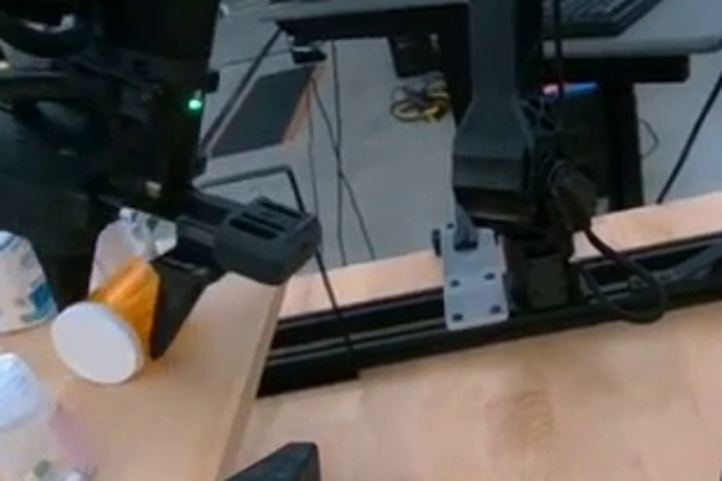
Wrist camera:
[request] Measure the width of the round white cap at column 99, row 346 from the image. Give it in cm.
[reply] The round white cap at column 99, row 346: about 4.5 cm.
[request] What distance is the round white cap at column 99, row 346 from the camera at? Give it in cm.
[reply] Maybe 37.9 cm.
